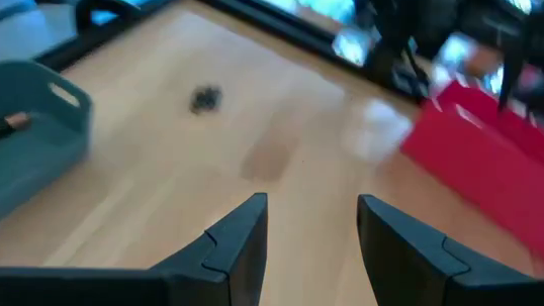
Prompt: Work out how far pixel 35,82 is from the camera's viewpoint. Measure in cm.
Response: 30.7 cm.

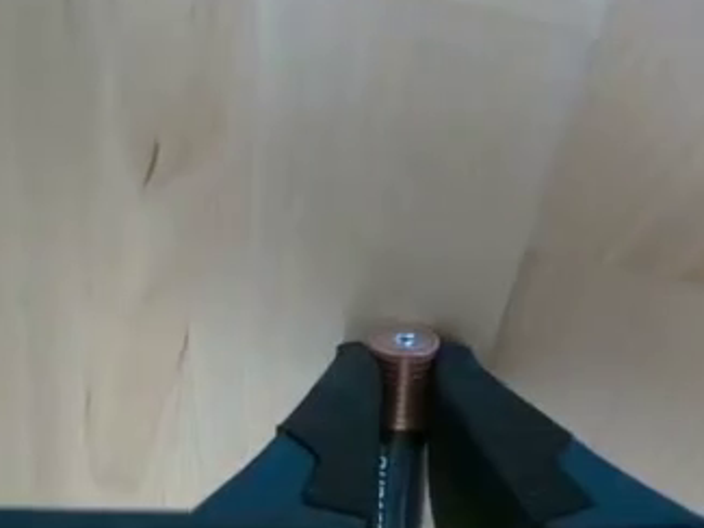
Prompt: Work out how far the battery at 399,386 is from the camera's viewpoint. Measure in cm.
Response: 9.8 cm.

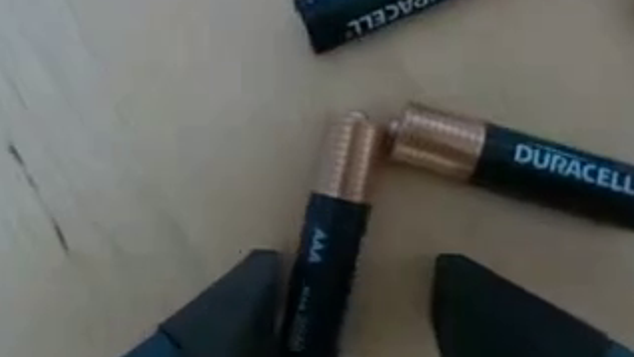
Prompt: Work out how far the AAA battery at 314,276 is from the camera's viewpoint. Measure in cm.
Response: 9.8 cm.

